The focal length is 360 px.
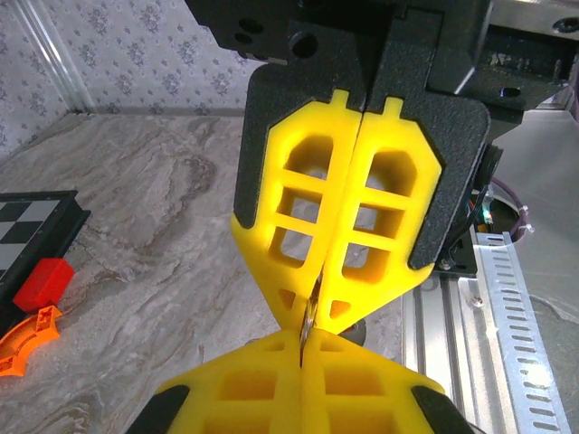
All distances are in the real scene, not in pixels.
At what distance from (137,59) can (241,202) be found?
803 millimetres

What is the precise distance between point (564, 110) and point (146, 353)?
75.5cm

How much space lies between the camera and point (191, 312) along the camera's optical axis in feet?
1.287

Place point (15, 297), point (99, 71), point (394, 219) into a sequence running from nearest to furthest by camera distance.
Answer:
point (394, 219) → point (15, 297) → point (99, 71)

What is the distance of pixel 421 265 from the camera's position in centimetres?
8.5

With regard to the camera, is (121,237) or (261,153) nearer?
(261,153)

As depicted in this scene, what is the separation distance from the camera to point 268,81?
0.079m

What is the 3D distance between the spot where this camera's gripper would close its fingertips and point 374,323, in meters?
0.294

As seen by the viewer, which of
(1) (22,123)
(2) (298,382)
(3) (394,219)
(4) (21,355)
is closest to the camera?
(2) (298,382)

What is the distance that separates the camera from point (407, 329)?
357 millimetres

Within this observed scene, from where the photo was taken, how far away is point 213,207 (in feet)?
1.686

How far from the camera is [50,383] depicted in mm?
347

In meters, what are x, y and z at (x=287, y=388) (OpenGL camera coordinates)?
(-0.001, -0.031, -0.063)

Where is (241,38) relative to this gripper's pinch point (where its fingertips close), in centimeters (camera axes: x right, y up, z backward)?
(-1.6, 8.5, -0.5)

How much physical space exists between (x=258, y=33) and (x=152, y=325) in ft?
1.198

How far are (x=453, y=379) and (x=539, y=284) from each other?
0.508 ft

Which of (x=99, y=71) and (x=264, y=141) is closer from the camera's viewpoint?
(x=264, y=141)

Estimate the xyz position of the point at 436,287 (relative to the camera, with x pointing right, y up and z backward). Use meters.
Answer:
(0.157, -0.078, -0.390)

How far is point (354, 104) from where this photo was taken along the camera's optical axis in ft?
0.256

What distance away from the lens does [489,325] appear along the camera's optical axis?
35.3cm

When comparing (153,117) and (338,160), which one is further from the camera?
(153,117)

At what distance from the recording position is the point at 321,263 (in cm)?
8.9

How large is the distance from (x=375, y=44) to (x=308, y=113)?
0.067ft

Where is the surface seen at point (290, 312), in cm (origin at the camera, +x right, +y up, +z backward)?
(-0.1, -2.5, -9.4)

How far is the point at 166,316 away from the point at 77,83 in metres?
0.685

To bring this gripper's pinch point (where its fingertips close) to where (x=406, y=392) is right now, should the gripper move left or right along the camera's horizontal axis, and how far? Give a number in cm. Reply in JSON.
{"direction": "right", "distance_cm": 1.8}

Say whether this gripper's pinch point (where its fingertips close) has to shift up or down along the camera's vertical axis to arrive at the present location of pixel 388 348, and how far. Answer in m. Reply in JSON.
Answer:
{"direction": "down", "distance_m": 0.093}
